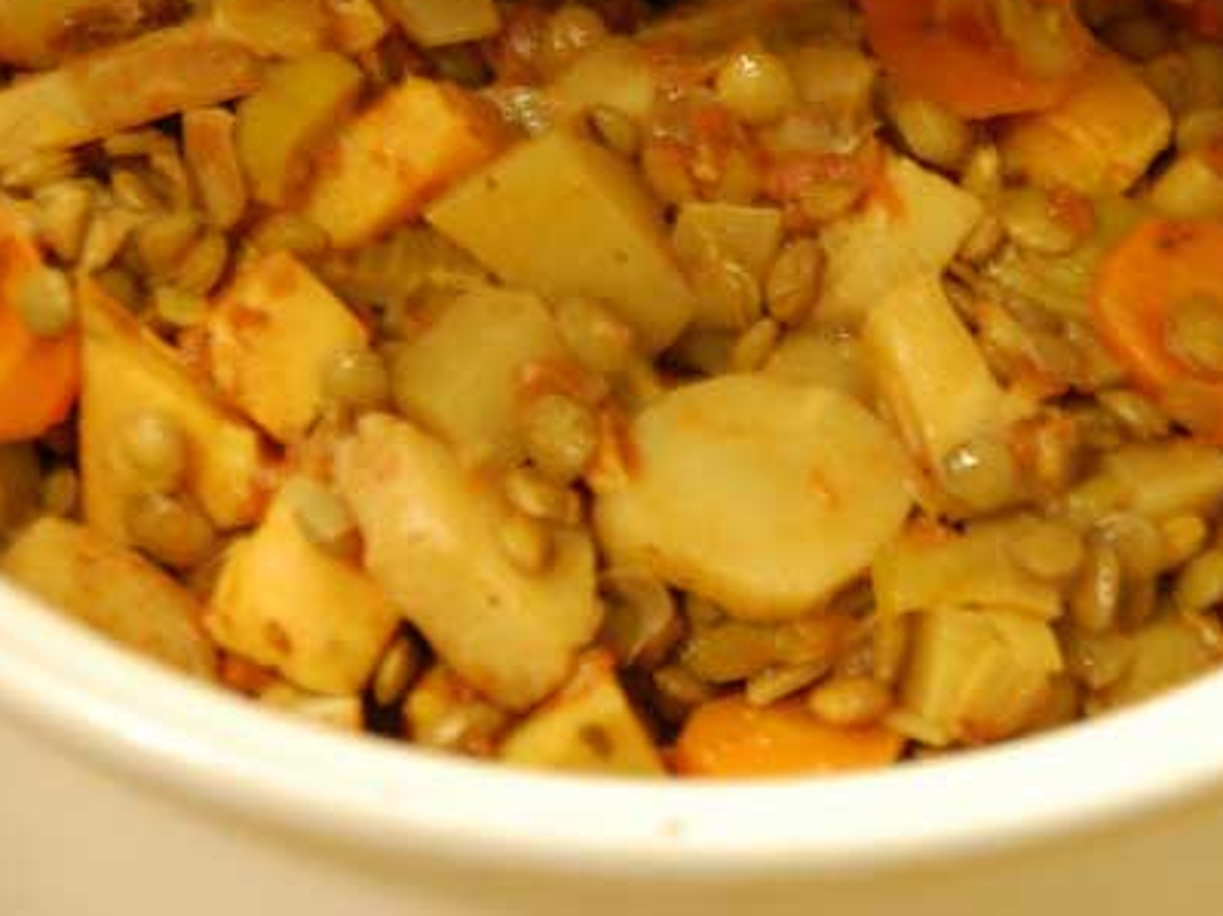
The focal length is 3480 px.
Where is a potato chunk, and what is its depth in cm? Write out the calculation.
Pixel: (755, 494)
Edges: (596, 497), (908, 488)
Size in pixels = sqrt((908 - 596)^2 + (497 - 488)^2) = 312 px
Actual size: about 3.1 cm
Distance = focal length * actual size / size in pixels = 3480 * 3.1 / 312 = 34.6 cm
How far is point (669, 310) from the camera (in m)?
0.36
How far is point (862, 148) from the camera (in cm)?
37.1
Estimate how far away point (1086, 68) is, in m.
0.38
